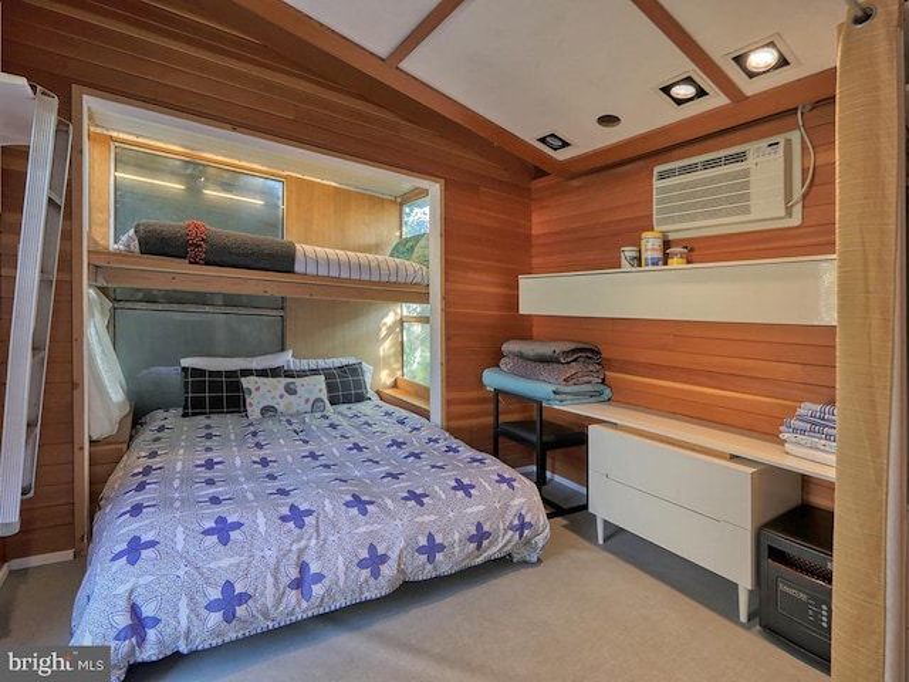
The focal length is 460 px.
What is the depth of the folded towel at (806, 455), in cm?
163.5
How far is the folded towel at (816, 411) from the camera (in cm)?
168.6
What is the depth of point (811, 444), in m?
1.65
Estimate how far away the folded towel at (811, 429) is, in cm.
167.4
